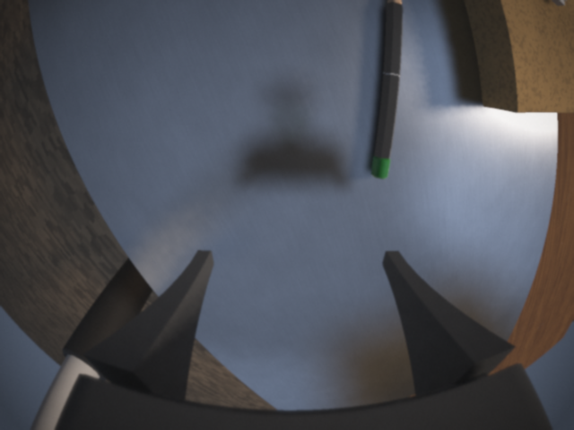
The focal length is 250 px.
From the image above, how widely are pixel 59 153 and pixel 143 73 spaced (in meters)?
1.266

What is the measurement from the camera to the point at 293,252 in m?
0.165

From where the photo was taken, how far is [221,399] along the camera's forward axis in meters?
1.834

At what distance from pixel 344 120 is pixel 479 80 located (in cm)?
9.9

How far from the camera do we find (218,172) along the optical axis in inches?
5.53

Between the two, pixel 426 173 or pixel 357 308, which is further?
pixel 357 308

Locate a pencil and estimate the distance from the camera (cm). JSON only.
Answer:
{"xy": [389, 89], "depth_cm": 11.0}

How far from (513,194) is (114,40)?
30.7 cm

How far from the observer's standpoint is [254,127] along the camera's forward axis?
12.9 cm

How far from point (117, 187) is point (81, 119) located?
2.25 inches

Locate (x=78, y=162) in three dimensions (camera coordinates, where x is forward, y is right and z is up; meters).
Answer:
(0.135, -0.152, 0.038)

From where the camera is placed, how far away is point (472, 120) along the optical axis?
122mm

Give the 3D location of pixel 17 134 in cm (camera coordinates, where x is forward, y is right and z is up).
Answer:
(75.4, -152.2, 45.3)

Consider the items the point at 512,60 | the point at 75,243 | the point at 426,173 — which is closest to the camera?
the point at 512,60

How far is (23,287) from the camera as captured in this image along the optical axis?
1319mm

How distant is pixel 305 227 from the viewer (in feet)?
0.514

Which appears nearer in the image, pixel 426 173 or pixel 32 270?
pixel 426 173

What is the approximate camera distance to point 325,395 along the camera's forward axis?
27.4 centimetres
